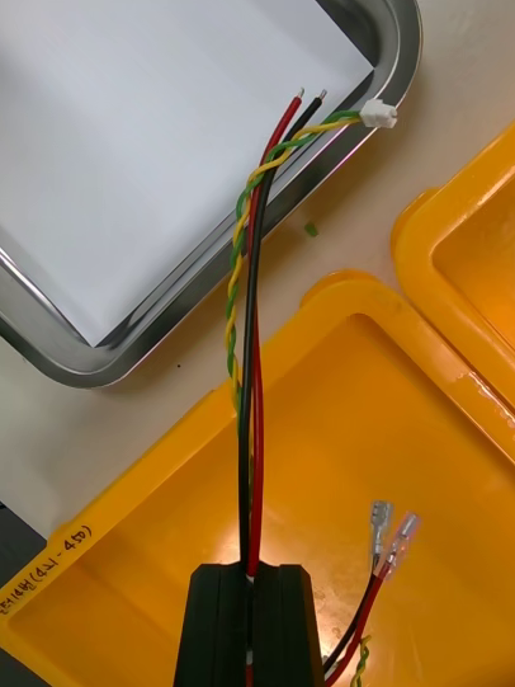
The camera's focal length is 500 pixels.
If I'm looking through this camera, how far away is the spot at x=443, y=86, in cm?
That's 23.9cm.
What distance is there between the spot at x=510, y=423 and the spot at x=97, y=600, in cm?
roughly 29.2cm
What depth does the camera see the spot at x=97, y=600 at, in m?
Maybe 0.345m.
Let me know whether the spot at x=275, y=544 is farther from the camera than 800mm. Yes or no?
no
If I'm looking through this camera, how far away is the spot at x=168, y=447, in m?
Estimated at 0.242m.
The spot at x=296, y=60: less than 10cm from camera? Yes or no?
no
